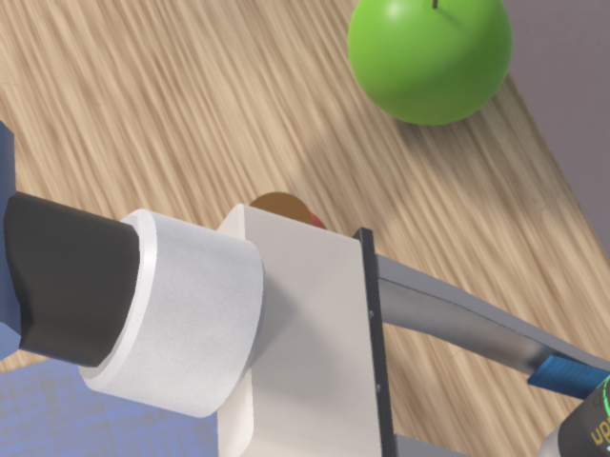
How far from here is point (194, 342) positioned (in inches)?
25.43

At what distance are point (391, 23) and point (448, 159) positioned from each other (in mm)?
85

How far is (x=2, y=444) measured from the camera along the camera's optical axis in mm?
894

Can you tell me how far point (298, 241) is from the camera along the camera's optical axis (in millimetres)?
713

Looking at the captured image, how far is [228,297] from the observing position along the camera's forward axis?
0.651m

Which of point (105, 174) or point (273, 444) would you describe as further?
point (105, 174)

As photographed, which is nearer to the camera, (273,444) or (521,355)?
(273,444)

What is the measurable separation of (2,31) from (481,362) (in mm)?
296

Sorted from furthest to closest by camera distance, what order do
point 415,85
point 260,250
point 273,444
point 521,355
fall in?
point 415,85, point 521,355, point 260,250, point 273,444

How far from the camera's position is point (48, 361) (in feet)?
2.981

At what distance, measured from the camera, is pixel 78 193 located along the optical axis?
94.3 cm

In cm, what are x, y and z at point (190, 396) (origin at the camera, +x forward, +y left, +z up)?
(65.8, 3.9, -5.8)

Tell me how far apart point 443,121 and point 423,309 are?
0.203m

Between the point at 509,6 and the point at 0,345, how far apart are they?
115.8cm

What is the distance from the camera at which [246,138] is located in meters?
0.954

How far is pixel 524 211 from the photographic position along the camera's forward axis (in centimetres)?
93.8

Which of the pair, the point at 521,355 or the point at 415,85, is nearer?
the point at 521,355

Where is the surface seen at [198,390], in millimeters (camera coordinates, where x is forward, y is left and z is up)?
(656, 36, -56)

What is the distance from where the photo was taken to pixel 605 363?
76.1 centimetres

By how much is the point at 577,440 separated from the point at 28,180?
0.334m

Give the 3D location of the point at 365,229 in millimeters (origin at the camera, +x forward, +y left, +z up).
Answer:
(738, -23, -1)

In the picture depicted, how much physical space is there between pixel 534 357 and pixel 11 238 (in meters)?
0.230

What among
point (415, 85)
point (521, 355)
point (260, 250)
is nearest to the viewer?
point (260, 250)
